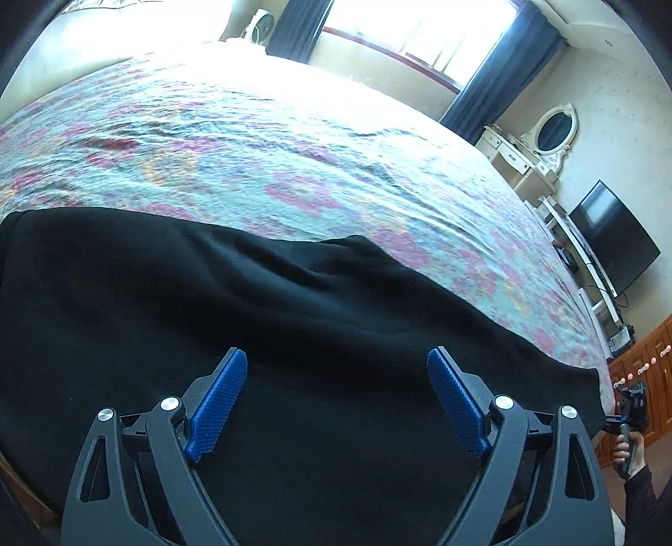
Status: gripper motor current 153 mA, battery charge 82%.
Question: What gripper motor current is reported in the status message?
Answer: 153 mA

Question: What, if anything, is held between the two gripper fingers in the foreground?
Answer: Nothing; the gripper is empty

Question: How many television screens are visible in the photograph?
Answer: One television screen

Question: distance from camera to the floral bedspread near 294,160? Use cm.
Answer: I'd say 30.9 cm.

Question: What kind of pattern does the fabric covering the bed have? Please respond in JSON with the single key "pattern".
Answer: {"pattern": "floral"}

Question: From the camera, how far is the spot near 261,319? Use cm.
Answer: Roughly 13.9 cm.

